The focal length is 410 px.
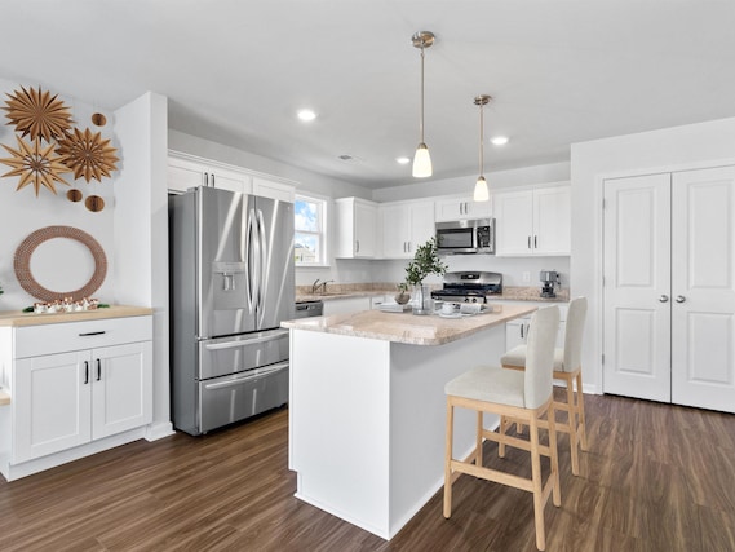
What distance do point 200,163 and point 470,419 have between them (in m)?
3.01

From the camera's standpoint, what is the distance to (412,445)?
2107 mm

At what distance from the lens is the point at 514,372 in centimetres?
220

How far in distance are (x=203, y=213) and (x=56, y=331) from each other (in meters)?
1.21

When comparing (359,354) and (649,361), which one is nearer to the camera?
(359,354)

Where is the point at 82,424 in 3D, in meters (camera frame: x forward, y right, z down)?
(2.61, -1.85, 0.96)

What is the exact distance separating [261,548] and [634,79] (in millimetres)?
3595

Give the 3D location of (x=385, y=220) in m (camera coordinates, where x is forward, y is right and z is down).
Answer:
(6.15, 0.26, -0.82)

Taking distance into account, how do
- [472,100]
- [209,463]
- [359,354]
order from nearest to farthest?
[359,354]
[209,463]
[472,100]

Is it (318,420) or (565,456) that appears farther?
(565,456)

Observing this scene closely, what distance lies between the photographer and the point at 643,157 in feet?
13.1

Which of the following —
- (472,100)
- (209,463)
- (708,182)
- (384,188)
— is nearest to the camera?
(209,463)

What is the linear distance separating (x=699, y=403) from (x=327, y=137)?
4.17m

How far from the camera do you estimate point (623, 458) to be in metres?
2.77

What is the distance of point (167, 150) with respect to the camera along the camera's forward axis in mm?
3149

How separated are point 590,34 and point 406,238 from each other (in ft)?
12.3

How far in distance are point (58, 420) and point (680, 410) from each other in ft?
15.9

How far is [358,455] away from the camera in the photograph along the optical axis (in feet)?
6.64

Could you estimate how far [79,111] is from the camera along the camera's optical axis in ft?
10.1

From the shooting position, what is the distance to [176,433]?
3.12 meters

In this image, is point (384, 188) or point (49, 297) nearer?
point (49, 297)

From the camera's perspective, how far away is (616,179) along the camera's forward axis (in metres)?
4.10

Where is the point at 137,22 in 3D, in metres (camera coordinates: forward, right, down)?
(2.12, -1.21, -1.33)
